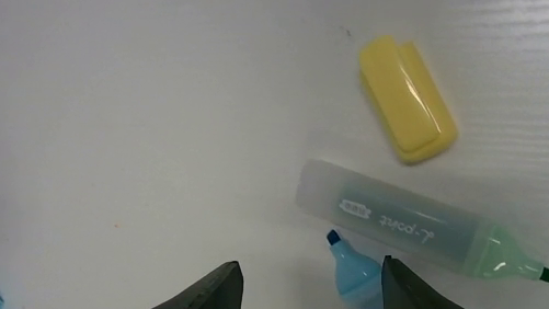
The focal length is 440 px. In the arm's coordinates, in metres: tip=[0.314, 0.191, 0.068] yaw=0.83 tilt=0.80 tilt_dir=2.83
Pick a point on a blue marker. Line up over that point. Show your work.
Blue marker: at (357, 276)
Where the gripper would land: (349, 246)
Gap right in the image ≈ 0.004 m
Gap up in the image ≈ -0.012 m
Image right, in the arm's axes = (cos(yaw), sin(yaw)) = (cos(0.83), sin(0.83)) = (0.675, 0.738)
Image up, in the arm's axes = (-sin(yaw), cos(yaw)) = (-0.738, 0.675)
Move = gap right × image right + gap up × image up = 0.004 × (0.675, 0.738) + (-0.012) × (-0.738, 0.675) = (0.012, -0.005) m
New position = tip + move = (0.314, 0.191) + (0.012, -0.005) = (0.326, 0.186) m
Distance to move = √(0.012² + (-0.005)²) = 0.013 m
Lined up already (within 0.02 m)? 0.013 < 0.02, so yes
